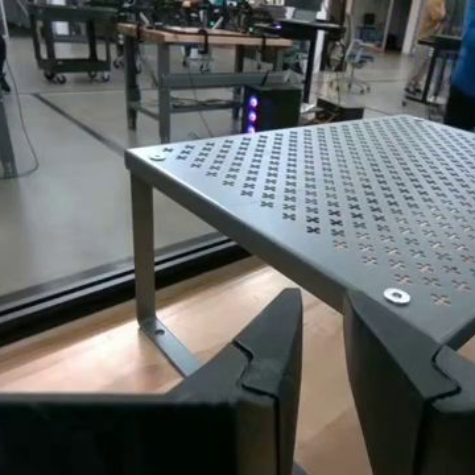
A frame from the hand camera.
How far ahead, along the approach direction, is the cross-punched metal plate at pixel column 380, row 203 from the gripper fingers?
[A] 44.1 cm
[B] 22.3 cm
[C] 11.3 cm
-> [C]
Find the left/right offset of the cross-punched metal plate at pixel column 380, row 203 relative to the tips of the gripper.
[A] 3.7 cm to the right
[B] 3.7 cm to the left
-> [A]
